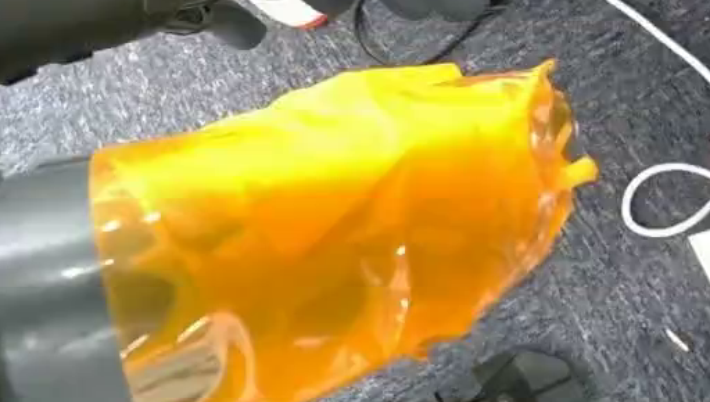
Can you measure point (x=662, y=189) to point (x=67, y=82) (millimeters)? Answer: Around 759 millimetres.
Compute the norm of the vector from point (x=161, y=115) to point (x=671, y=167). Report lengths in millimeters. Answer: I'd say 587 millimetres.
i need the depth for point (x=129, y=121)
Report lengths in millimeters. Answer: 776 millimetres, roughly.
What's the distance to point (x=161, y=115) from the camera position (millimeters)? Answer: 760 millimetres from the camera.
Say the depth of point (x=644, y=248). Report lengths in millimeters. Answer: Maybe 555 millimetres.
